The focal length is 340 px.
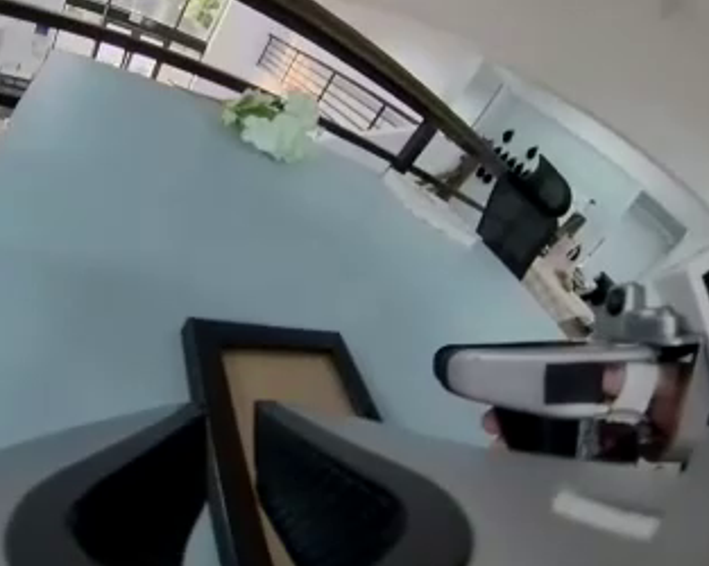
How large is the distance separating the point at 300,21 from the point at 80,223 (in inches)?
25.69

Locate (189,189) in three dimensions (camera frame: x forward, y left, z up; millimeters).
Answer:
(262, 140, 82)

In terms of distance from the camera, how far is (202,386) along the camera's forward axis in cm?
14.4

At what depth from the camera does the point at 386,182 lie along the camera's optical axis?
32.29 inches

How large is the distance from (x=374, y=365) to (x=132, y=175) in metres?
0.243

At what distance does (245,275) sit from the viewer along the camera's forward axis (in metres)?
0.233

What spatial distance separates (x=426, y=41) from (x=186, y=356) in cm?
563.6

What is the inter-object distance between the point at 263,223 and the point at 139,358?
0.192 m

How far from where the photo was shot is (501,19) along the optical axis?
3482 millimetres

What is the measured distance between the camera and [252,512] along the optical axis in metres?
0.122

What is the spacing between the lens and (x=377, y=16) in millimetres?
4512

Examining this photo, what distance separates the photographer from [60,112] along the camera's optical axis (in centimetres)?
20.7

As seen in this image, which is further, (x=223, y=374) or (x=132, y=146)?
(x=132, y=146)

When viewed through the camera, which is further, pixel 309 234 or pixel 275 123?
pixel 275 123

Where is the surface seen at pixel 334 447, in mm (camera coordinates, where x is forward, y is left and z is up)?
(78, 3, -38)

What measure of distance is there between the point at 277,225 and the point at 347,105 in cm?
540.4

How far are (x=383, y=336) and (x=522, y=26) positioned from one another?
471.3 cm

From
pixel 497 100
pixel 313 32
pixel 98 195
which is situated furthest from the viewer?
pixel 497 100

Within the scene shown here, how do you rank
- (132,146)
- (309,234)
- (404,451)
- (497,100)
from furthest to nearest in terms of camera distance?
(497,100) > (309,234) > (132,146) > (404,451)

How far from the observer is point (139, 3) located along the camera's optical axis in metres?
3.665

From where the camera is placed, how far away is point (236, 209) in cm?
28.8

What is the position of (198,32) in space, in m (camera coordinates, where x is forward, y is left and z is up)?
(4.590, 2.488, 4.471)

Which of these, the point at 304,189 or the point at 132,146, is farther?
the point at 304,189
